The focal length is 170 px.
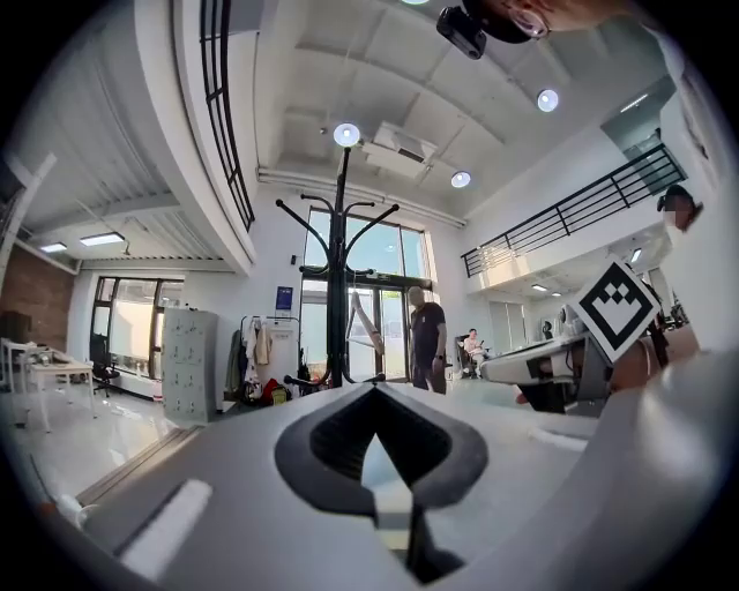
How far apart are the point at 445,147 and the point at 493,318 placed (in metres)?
5.020

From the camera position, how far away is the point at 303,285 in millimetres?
3381

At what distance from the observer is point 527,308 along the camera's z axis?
4992 millimetres

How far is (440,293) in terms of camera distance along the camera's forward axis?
4346 mm

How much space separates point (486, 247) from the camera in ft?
13.888

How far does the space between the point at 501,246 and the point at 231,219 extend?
5.544 m

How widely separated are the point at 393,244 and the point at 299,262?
2505 millimetres

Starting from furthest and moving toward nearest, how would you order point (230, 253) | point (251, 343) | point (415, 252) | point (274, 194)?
1. point (415, 252)
2. point (274, 194)
3. point (251, 343)
4. point (230, 253)

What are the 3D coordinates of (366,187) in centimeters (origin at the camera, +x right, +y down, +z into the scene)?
(-12.0, -259.9, 381.8)

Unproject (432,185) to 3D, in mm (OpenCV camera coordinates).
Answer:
(1833, -3318, 4597)

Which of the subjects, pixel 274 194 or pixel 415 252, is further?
pixel 415 252

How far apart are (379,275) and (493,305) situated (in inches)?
150.39

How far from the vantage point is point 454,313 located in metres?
4.368

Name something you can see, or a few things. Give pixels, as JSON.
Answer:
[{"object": "hanger", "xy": [360, 319]}]

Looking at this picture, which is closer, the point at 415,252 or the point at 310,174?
the point at 310,174

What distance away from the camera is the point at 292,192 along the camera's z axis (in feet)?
11.711

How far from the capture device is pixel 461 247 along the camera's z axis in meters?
5.105

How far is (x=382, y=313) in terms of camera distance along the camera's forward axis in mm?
4073
